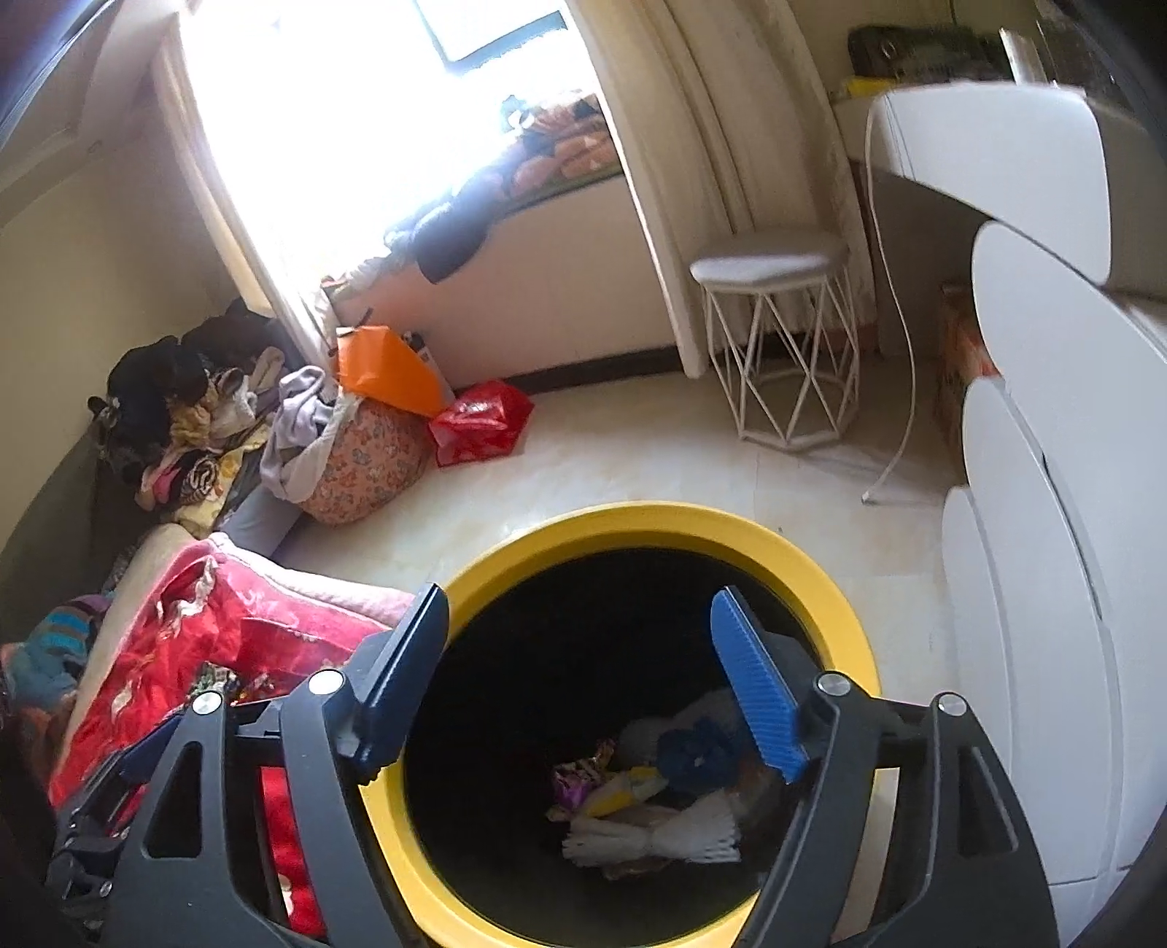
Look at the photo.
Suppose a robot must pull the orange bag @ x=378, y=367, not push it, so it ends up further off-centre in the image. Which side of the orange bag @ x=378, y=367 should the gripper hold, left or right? left
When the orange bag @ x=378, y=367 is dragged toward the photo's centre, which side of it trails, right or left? left
